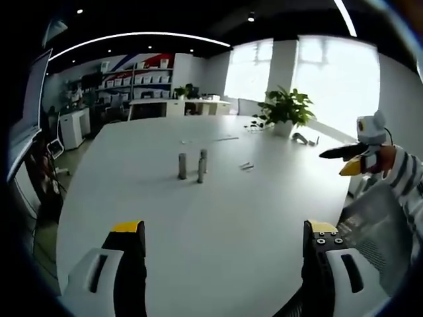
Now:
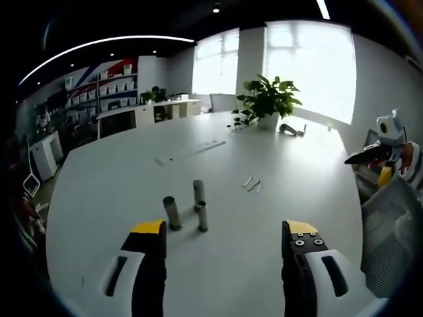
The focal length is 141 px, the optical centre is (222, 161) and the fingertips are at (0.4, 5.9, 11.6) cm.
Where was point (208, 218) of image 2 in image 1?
[205, 177]
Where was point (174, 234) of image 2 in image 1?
[178, 181]
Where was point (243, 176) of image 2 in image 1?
[242, 161]
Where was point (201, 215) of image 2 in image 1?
[200, 168]
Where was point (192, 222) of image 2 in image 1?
[194, 176]
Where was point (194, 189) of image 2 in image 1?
[200, 154]
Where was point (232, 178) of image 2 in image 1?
[233, 161]
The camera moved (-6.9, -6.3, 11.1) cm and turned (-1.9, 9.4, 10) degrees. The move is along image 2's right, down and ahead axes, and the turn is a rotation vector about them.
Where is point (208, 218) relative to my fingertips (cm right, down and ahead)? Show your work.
In image 1: (205, 177)
Lens distortion: too large to triangulate
Estimated depth ≈ 24.6 cm
Right of the camera ≈ -2.5 cm
Down from the camera ≈ 10.6 cm
From the fingertips = (right, down, depth) - fingertips = (-2.5, 10.6, 24.6) - (0.4, 5.9, 11.6) = (-2.9, 4.7, 13.0) cm
Between the fingers? no
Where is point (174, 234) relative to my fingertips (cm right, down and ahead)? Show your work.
In image 1: (178, 181)
Lens distortion: too large to triangulate
Estimated depth ≈ 20.7 cm
Right of the camera ≈ -8.2 cm
Down from the camera ≈ 12.3 cm
From the fingertips = (right, down, depth) - fingertips = (-8.2, 12.3, 20.7) - (0.4, 5.9, 11.6) = (-8.6, 6.4, 9.1) cm
Between the fingers? no
